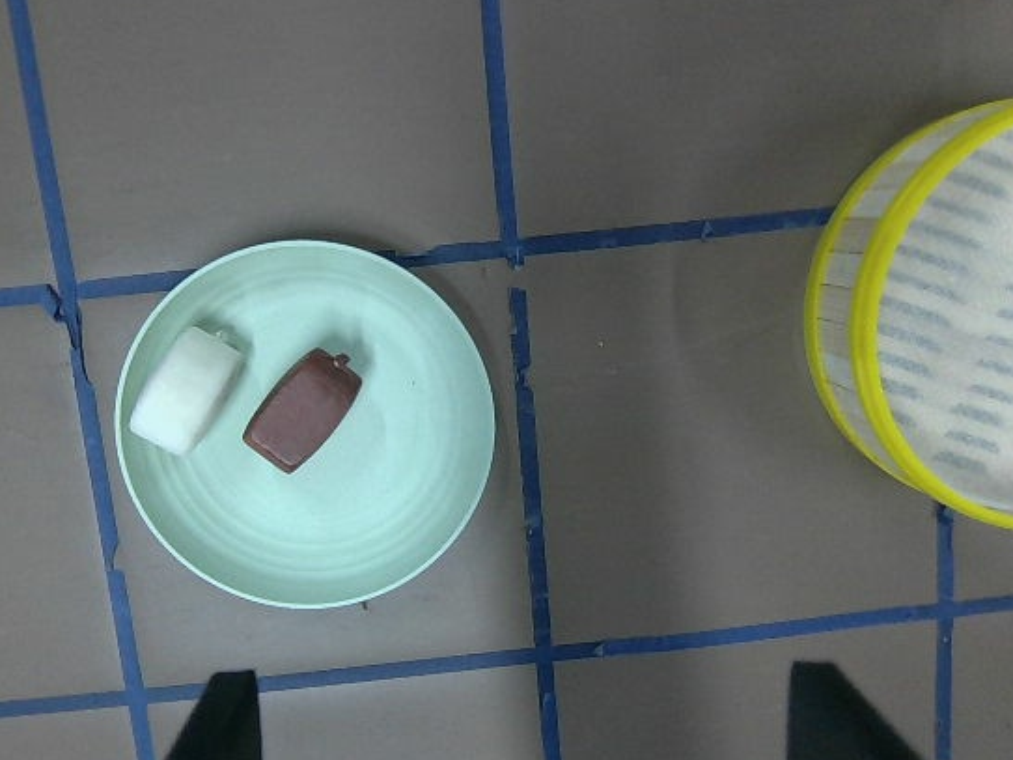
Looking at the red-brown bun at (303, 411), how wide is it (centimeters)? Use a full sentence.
The breadth of the red-brown bun at (303, 411) is about 3.8 cm.

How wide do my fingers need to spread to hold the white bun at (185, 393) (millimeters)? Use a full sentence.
The physical width of the white bun at (185, 393) comes out to 38 mm.

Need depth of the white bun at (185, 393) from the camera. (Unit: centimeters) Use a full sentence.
In this image, the depth of the white bun at (185, 393) is roughly 43.9 cm.

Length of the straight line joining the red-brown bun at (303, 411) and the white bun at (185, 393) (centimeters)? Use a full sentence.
The straight-line distance between the red-brown bun at (303, 411) and the white bun at (185, 393) is 6.0 cm.

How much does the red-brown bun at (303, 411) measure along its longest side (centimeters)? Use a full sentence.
The maximum extent of the red-brown bun at (303, 411) is roughly 6.7 cm.

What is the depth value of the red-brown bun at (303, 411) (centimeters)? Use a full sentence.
Seen from the camera, the red-brown bun at (303, 411) lies at a depth of 43.8 cm.

